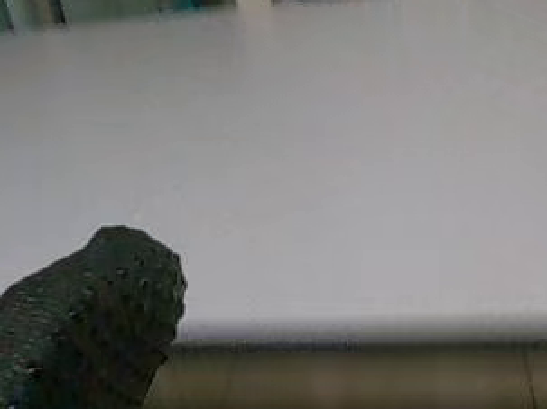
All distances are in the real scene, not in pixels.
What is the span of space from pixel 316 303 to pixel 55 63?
2.043 ft

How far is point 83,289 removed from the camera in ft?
0.265

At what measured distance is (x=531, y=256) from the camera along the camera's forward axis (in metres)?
0.330

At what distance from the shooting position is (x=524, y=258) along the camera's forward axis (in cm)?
32.9

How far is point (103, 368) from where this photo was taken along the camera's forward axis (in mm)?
81

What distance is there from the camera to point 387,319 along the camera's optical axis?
1.010 ft

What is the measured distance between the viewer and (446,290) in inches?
12.53

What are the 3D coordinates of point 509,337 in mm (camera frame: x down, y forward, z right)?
(55, 286, 96)

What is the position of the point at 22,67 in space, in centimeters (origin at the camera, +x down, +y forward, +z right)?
(-15.6, 86.4, -28.3)

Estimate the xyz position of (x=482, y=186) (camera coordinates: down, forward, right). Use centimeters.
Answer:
(-1.0, 40.0, 11.9)

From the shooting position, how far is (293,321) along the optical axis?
0.320m

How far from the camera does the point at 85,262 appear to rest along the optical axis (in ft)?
0.284

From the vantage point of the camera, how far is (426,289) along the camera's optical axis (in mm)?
323
